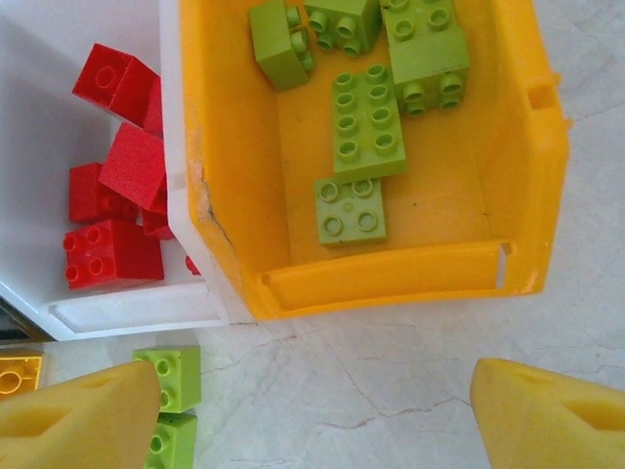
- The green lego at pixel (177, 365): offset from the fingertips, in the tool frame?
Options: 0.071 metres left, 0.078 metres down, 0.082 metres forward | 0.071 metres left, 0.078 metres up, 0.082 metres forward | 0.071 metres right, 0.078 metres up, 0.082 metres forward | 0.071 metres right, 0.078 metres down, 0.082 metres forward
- 0.071 metres left, 0.078 metres down, 0.082 metres forward
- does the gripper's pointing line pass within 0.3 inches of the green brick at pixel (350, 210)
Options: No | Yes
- No
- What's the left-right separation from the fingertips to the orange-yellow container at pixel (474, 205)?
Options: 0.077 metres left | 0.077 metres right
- 0.077 metres right
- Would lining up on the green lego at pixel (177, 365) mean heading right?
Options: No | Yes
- No
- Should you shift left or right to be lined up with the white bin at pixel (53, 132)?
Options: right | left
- left
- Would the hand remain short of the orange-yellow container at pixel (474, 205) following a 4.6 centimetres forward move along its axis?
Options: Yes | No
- Yes
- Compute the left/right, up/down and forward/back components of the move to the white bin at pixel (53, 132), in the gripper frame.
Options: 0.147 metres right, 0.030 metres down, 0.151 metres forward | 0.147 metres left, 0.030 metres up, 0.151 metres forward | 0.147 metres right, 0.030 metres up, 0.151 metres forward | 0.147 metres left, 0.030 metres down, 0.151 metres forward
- 0.147 metres left, 0.030 metres up, 0.151 metres forward
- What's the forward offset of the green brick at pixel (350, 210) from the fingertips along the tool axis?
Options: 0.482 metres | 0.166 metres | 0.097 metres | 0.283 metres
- 0.097 metres
